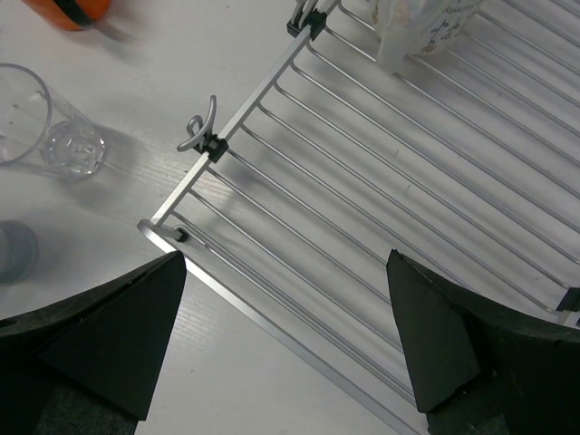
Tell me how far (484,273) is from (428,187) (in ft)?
0.315

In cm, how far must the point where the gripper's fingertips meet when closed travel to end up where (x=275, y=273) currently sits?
19.3

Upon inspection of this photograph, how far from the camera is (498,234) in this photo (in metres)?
0.335

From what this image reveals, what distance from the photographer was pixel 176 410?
32.5 centimetres

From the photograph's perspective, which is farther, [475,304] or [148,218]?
[148,218]

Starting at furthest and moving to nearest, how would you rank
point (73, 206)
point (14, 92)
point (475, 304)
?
point (73, 206) → point (14, 92) → point (475, 304)

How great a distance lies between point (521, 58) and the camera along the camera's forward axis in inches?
14.00

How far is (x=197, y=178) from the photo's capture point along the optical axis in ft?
0.943

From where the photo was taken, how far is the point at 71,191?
0.355 metres

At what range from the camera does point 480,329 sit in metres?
0.074

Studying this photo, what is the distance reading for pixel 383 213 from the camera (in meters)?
0.342

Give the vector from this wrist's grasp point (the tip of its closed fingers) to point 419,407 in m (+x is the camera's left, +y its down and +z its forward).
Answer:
(-0.044, 0.042, -0.038)

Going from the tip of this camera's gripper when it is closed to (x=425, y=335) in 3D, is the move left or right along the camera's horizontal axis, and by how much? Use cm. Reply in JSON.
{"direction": "right", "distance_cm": 4.3}

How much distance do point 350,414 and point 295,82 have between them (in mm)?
322

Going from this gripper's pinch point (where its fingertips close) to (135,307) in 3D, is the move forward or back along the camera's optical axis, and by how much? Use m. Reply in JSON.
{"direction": "back", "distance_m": 0.043}

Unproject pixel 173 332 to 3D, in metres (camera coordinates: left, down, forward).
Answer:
(0.117, 0.110, 0.334)

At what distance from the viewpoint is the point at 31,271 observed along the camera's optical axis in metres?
0.345

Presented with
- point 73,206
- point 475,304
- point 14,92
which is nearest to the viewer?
point 475,304

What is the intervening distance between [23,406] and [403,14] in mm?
262

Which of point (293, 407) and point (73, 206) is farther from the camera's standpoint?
point (73, 206)

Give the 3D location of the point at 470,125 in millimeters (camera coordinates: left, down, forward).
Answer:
(-171, -89, 348)

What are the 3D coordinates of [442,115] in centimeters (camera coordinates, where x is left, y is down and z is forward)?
(-14.4, -9.9, 35.1)

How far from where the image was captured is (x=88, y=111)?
365mm

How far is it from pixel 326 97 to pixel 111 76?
0.744ft

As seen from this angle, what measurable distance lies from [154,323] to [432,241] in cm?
28.0

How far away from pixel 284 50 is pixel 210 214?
7.30 inches

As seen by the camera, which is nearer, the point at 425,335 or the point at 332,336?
the point at 425,335
